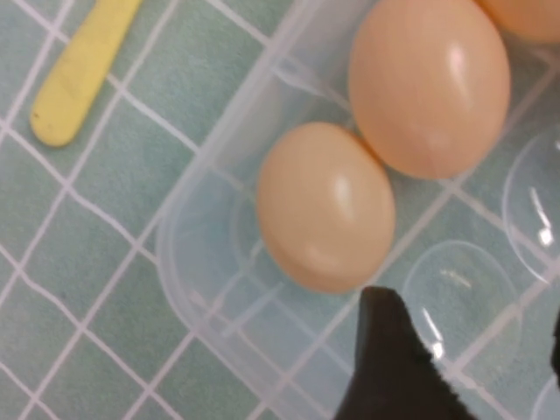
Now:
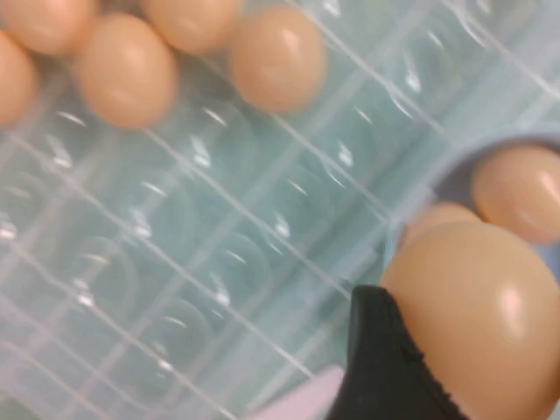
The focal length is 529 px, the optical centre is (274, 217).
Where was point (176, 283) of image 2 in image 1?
out of view
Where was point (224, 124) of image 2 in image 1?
out of view
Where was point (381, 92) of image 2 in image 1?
out of view
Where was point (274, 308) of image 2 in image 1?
out of view
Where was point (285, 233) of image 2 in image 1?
out of view
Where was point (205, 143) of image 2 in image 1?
out of view
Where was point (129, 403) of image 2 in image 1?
out of view
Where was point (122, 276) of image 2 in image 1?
out of view
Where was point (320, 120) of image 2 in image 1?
out of view
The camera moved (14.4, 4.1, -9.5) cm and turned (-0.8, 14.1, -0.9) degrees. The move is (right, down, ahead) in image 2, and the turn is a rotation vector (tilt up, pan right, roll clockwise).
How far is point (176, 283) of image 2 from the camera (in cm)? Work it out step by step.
Match in image 1: out of view, so can't triangulate
Depth by eye ≈ 27.7 cm
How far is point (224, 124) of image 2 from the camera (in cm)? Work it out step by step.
Match in image 1: out of view, so can't triangulate
Depth by eye ≈ 26.6 cm
